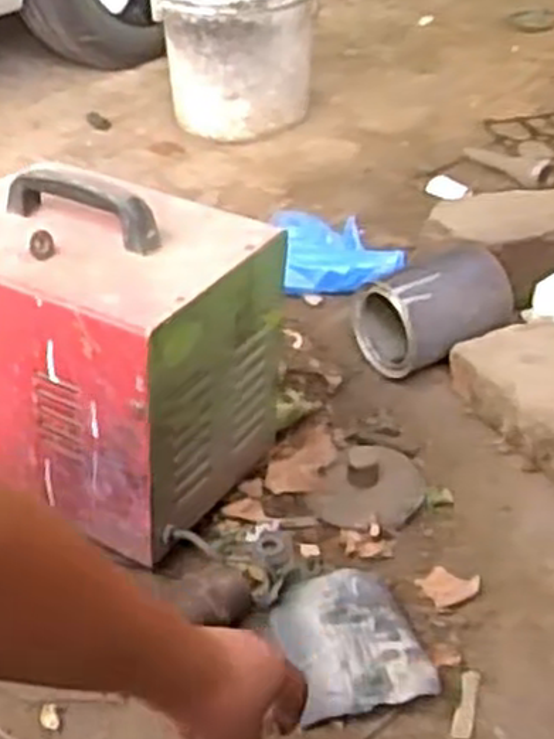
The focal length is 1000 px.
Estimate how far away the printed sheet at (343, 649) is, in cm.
79.8
